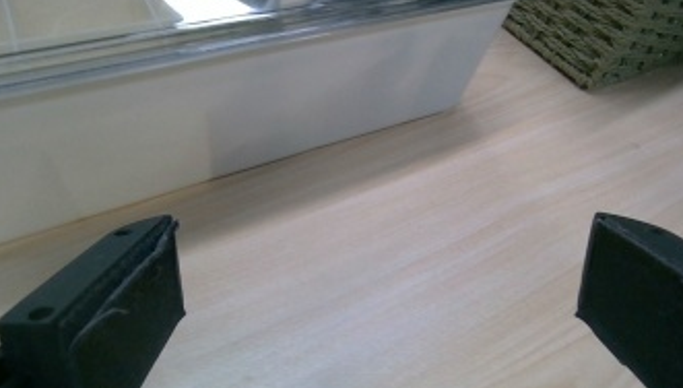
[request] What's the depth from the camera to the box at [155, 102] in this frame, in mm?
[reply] The box at [155, 102] sits about 159 mm away.
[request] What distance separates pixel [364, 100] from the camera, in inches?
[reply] 8.8 in or so.
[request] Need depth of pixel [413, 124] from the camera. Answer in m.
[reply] Looks like 0.262 m.
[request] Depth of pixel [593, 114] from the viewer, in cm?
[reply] It's about 30.5 cm away.
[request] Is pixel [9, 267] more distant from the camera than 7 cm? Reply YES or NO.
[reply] YES
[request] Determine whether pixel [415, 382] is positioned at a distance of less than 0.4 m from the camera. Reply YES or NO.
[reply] YES
